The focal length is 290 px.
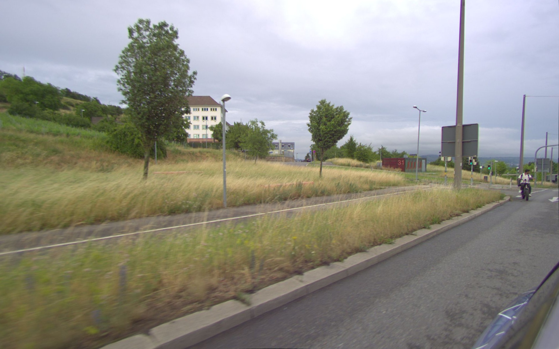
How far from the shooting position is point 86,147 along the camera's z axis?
105ft

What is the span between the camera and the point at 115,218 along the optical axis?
332 inches

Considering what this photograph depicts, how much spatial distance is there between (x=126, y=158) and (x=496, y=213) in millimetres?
34978

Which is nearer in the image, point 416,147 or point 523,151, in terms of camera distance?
point 416,147

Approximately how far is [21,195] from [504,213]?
15252mm

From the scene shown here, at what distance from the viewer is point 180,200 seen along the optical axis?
995 centimetres

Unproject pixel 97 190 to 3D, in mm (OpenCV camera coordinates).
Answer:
(-5865, 607, 9489)

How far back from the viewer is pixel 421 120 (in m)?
33.7

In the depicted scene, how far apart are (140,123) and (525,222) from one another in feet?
46.4

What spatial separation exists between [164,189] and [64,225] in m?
3.78

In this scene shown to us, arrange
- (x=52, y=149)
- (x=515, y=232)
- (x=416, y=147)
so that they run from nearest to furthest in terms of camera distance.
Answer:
1. (x=515, y=232)
2. (x=52, y=149)
3. (x=416, y=147)

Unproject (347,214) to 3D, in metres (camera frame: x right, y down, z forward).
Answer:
(1.81, 1.07, 7.32)

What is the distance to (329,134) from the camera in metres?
20.9

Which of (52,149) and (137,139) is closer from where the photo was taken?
(52,149)

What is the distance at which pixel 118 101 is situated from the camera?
41.5ft

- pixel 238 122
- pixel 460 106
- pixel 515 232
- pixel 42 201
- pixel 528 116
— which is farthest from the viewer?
pixel 238 122

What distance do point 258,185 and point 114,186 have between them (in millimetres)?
5429

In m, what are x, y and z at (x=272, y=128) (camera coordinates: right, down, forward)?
(-0.37, -5.53, 39.33)

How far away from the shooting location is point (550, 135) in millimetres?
64051

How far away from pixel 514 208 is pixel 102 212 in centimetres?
1476

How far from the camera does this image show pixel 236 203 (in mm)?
11355

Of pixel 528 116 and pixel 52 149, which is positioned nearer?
pixel 52 149

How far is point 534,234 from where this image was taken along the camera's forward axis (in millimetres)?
6942
